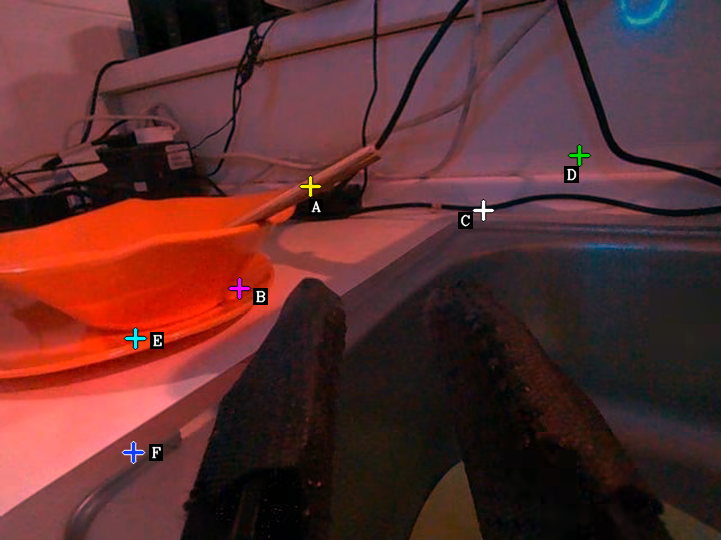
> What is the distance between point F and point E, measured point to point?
9.4 centimeters
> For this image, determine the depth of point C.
49.1 centimeters
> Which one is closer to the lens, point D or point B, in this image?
Point B
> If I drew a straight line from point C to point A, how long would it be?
29.8 centimeters
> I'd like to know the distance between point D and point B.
34.5 centimeters
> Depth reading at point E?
24.9 centimeters
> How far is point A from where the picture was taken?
23.9 centimeters
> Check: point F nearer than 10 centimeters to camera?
No
